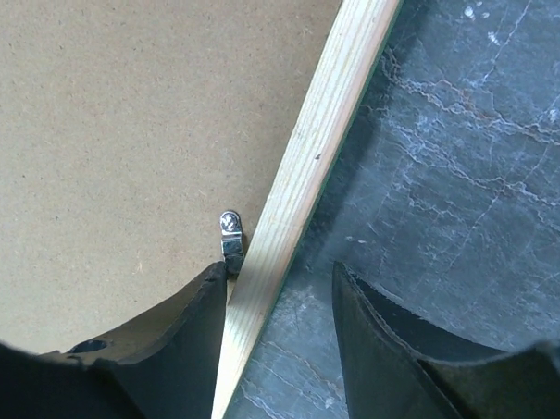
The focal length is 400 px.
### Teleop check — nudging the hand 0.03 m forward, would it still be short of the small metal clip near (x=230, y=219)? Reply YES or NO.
NO.

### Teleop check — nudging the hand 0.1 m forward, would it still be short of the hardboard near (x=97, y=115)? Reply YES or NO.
NO.

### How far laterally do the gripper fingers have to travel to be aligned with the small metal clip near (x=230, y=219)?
Approximately 1.8 cm left.

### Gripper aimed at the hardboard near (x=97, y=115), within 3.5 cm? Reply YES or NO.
NO.

